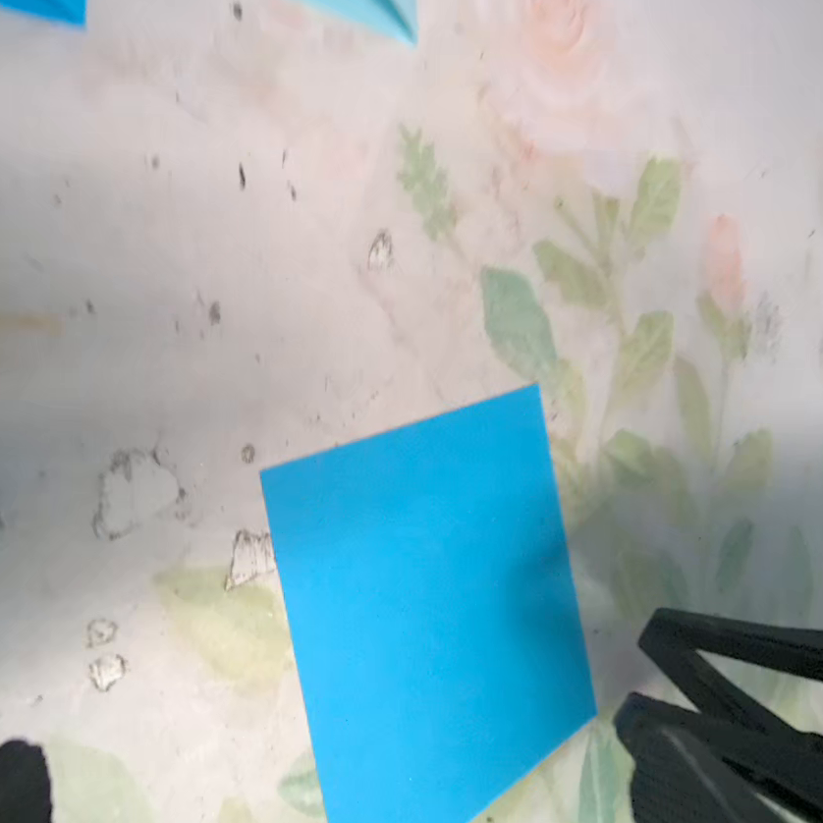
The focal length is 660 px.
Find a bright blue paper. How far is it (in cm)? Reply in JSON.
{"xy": [419, 539], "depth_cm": 20.9}
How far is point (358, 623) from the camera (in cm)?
19.3
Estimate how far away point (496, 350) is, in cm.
23.6
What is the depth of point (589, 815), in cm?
24.7
